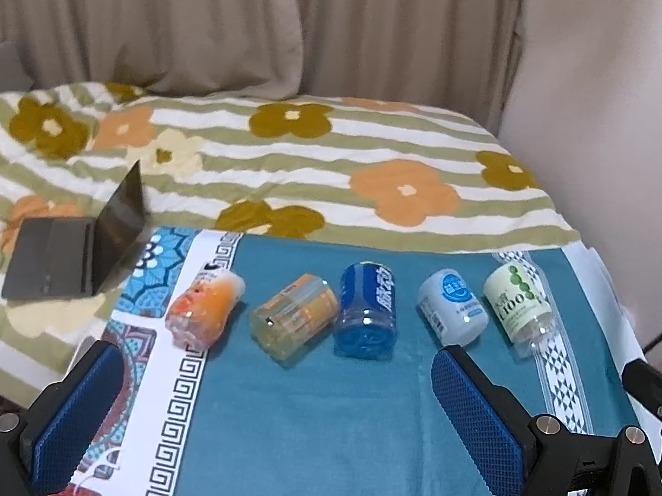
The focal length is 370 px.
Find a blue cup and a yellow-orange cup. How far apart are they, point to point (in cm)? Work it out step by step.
Blue cup: pixel (367, 308), depth ≈ 34.7 cm
Yellow-orange cup: pixel (293, 315), depth ≈ 35.1 cm
Difference in the image plane ≈ 7.3 cm
Depth difference = 35.1 − 34.7 = 0.4 cm
Total distance = √(difference in the image plane² + depth difference²) = √(7.3² + 0.4²) = 7.3 cm
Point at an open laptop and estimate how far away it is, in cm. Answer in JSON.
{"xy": [78, 249], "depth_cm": 76.6}
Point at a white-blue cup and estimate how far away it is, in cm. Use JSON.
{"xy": [452, 306], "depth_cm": 35.2}
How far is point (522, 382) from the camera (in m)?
0.334
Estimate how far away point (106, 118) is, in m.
1.211
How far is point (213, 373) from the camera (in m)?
0.362
